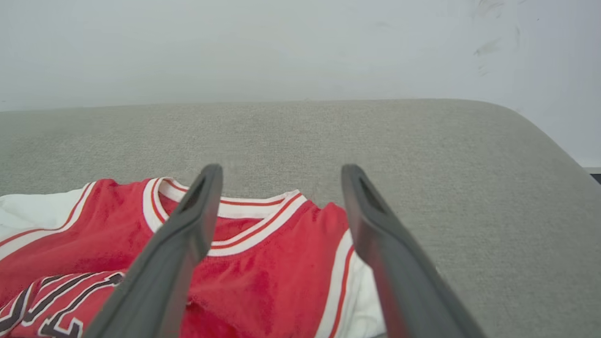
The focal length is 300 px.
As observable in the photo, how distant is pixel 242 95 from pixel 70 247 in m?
0.482

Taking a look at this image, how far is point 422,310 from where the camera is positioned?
0.211 ft

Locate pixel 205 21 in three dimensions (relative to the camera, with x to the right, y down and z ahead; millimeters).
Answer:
(-183, -285, 550)

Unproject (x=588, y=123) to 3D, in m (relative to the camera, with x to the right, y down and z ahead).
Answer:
(0.643, -0.100, 0.681)

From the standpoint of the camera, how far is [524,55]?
1.922 feet

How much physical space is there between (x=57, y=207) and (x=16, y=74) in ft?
1.973

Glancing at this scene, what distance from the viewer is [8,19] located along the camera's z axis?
542 millimetres

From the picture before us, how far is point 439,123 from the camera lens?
0.411m

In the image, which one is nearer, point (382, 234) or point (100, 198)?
point (382, 234)

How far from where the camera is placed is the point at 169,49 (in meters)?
0.583

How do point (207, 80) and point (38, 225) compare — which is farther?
point (207, 80)

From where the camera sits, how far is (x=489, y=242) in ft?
0.881

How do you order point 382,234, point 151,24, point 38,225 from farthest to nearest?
point 151,24 > point 38,225 > point 382,234

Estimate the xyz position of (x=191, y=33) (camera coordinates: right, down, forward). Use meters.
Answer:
(-0.216, -0.268, 0.564)

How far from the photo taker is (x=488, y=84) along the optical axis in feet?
2.054

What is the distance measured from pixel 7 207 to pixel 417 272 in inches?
15.46

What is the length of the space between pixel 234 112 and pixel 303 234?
0.264 metres

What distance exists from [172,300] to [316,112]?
0.393 m

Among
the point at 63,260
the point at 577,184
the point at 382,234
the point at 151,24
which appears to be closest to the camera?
the point at 382,234

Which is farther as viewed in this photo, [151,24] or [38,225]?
[151,24]

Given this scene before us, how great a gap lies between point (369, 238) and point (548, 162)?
0.382 m

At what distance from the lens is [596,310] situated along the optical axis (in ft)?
0.743

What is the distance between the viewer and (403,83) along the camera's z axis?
63.0cm
